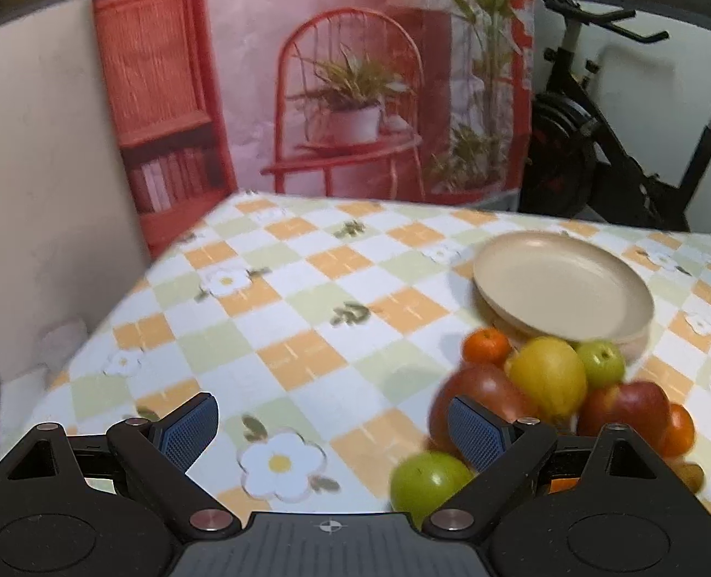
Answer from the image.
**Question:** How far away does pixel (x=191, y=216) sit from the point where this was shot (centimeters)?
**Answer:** Along the camera's viewing axis, pixel (x=191, y=216) is 80.1 centimeters out.

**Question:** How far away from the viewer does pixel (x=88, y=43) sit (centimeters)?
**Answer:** The z-distance from the camera to pixel (x=88, y=43) is 71.2 centimeters.

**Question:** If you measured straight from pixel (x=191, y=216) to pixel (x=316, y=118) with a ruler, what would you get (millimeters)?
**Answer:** The actual distance between pixel (x=191, y=216) and pixel (x=316, y=118) is close to 354 millimeters.

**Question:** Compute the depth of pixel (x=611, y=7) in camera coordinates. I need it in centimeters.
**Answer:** The camera sees pixel (x=611, y=7) at a depth of 106.4 centimeters.

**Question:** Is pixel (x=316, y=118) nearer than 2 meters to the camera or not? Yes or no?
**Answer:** yes

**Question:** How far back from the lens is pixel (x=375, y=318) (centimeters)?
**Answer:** The z-distance from the camera to pixel (x=375, y=318) is 36.8 centimeters.

